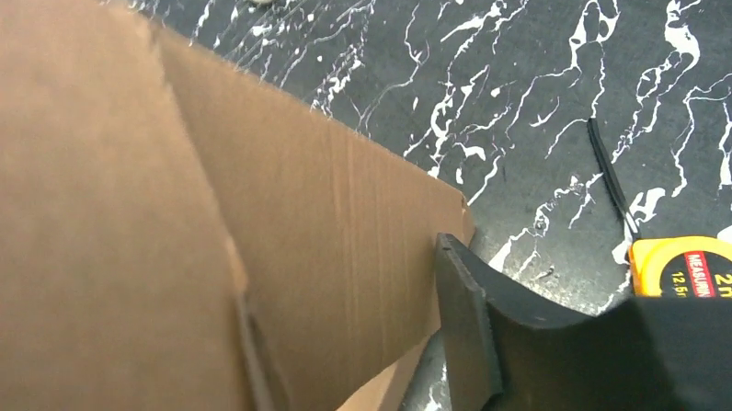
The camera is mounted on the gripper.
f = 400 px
the orange tape located at [703, 268] distance (gripper tips) ... 0.18 m
